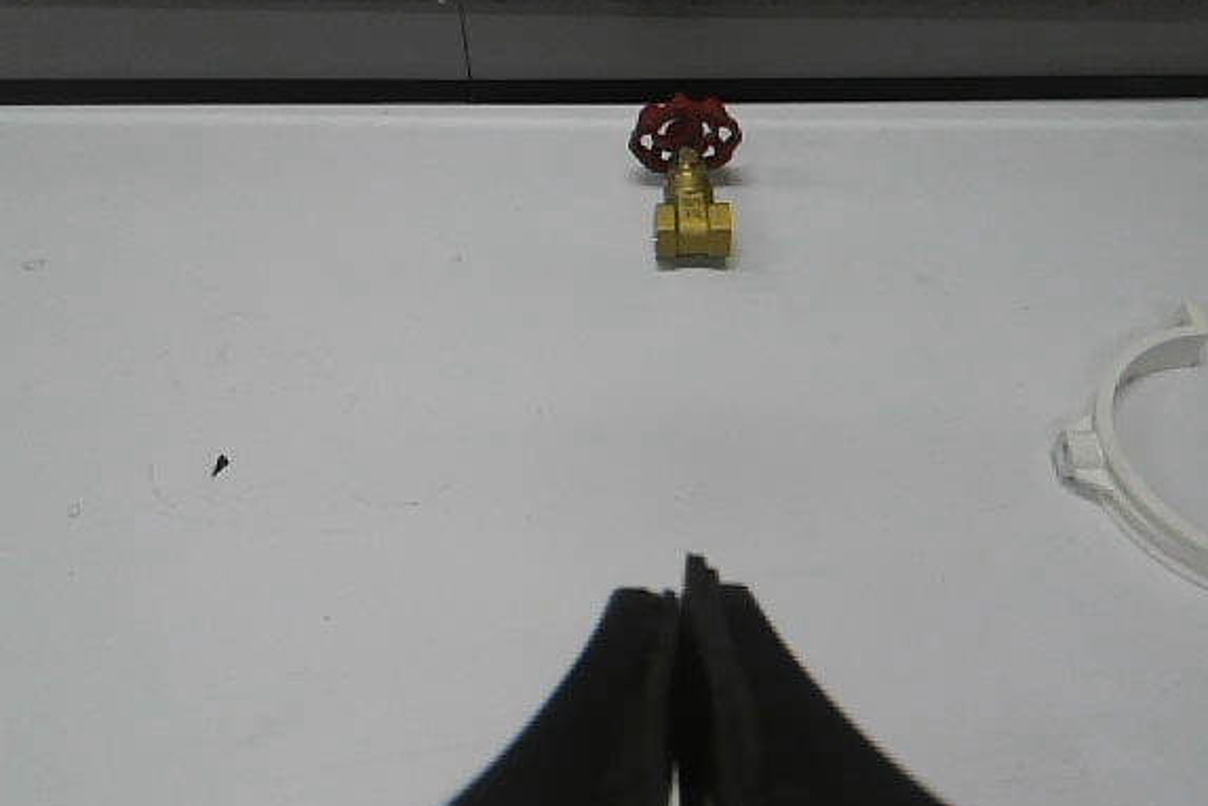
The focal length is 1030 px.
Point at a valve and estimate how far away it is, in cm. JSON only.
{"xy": [682, 138], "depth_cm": 48.6}
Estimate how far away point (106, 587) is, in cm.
36.0
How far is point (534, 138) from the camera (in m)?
0.527
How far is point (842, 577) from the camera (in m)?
0.370
